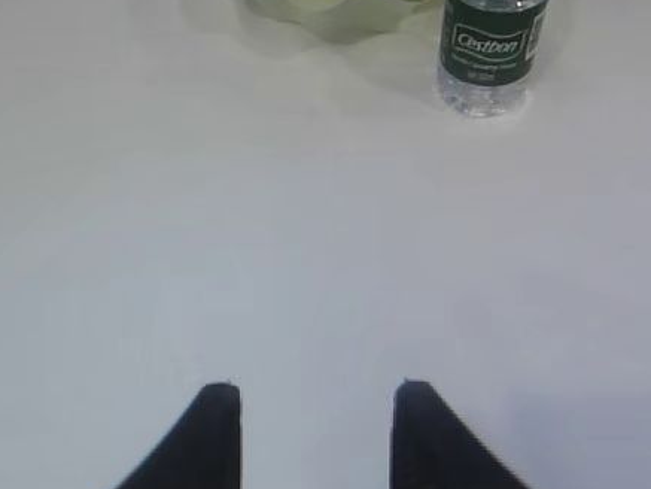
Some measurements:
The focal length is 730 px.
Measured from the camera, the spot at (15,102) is 0.514 meters away.
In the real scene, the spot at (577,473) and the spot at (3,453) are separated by 0.269 meters, point to point.
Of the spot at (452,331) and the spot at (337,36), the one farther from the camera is the spot at (337,36).
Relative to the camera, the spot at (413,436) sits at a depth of 0.100 meters.
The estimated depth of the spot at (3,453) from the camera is 0.352 meters.
